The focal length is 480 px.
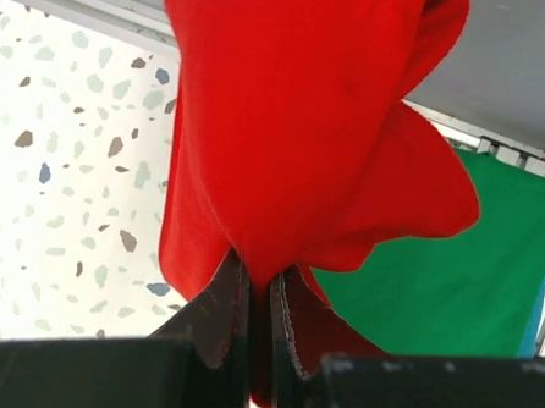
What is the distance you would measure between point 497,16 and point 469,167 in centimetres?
13.8

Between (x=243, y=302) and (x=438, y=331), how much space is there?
0.311 meters

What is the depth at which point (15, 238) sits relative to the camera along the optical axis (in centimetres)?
45.1

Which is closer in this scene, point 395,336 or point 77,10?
point 395,336

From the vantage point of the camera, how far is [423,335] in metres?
0.368

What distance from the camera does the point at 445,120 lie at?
47.0cm

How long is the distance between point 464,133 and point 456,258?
0.148 m

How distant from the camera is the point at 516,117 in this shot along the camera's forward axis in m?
0.424

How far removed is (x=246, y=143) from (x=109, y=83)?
0.376 meters

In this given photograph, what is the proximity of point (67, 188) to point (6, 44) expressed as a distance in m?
0.155

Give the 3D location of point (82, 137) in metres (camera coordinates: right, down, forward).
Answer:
(-0.181, -0.063, 0.454)

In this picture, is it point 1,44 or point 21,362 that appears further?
point 1,44

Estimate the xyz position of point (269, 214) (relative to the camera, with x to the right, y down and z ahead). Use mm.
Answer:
(-1, 3, 121)

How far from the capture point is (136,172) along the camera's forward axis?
45.2cm

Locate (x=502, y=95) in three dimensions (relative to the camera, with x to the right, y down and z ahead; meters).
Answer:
(0.187, -0.088, 0.390)

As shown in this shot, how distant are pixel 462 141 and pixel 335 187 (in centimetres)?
38.0

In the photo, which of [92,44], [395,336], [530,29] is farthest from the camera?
[92,44]

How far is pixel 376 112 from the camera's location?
0.430ft

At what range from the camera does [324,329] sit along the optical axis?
0.278 ft

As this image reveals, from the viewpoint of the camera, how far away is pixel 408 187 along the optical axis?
0.483ft

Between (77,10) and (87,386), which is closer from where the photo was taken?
(87,386)

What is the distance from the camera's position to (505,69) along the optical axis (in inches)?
13.55

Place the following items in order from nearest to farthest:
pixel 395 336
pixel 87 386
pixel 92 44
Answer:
pixel 87 386
pixel 395 336
pixel 92 44
